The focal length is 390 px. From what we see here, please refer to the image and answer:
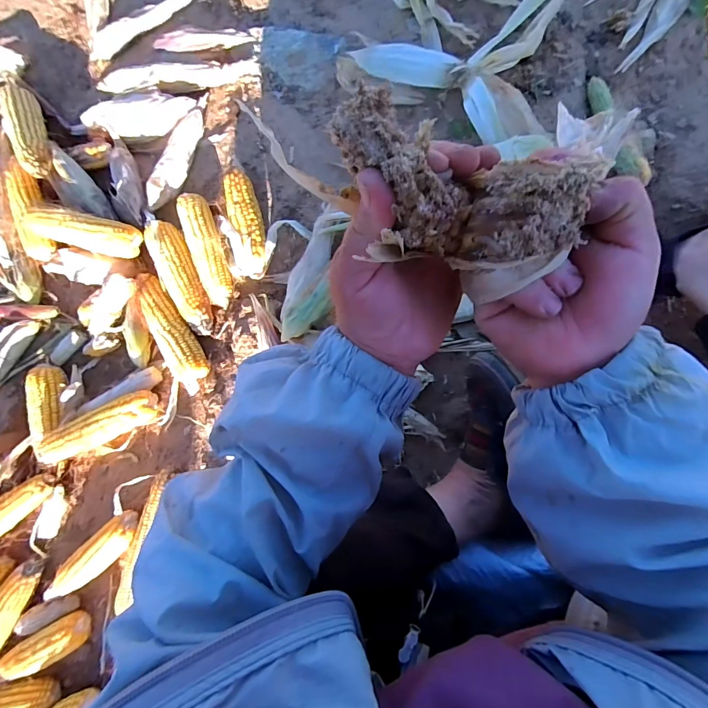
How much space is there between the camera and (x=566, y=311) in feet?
0.628

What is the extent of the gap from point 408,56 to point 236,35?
0.303m

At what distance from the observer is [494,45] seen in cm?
52.4

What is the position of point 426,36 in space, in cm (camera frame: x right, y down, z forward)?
(11.1, -48.3, 58.8)

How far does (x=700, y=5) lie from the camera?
56.5 cm

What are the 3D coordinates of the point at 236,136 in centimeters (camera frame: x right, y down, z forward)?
(-19.3, -35.7, 63.2)

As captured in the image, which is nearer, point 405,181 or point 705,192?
point 405,181

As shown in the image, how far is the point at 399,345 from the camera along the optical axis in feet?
0.722

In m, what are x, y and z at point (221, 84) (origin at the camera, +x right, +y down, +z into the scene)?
(-0.221, -0.449, 0.643)

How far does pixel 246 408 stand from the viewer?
0.692ft

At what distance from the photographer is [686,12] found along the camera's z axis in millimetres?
565

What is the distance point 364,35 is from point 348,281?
24.23 inches

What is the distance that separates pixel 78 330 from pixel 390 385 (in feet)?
1.945

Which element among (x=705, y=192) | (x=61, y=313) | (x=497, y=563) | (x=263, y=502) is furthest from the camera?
(x=61, y=313)

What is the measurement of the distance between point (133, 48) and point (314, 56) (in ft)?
1.117

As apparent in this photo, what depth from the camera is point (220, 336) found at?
1.929 feet

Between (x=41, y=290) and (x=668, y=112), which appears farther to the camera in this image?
(x=41, y=290)

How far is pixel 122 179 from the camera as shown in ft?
1.962

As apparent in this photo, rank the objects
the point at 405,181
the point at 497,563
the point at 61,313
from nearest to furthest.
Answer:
the point at 405,181
the point at 497,563
the point at 61,313

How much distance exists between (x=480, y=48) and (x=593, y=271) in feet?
1.699

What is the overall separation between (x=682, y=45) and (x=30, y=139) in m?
1.004

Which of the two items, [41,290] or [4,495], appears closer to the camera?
[4,495]

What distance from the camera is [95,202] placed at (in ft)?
2.008
